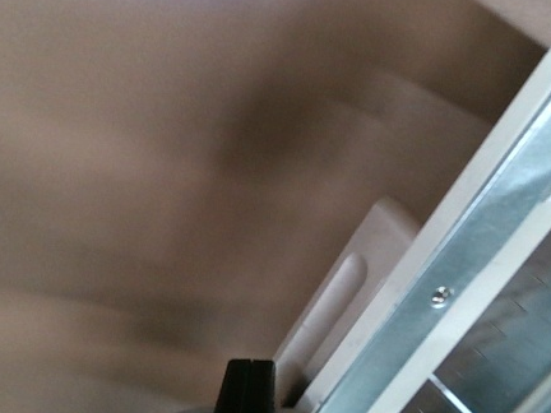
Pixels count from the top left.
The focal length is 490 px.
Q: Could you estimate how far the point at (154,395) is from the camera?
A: Roughly 21.8 cm from the viewpoint.
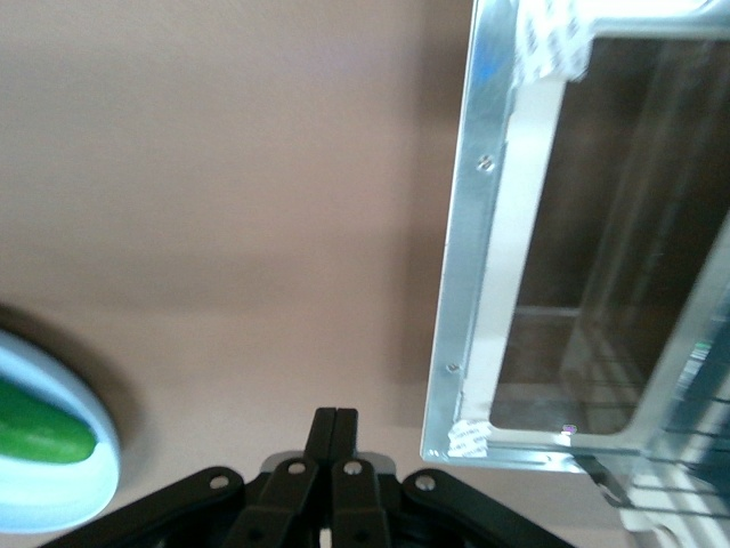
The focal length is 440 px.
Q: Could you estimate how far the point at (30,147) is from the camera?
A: Roughly 22.9 cm from the viewpoint.
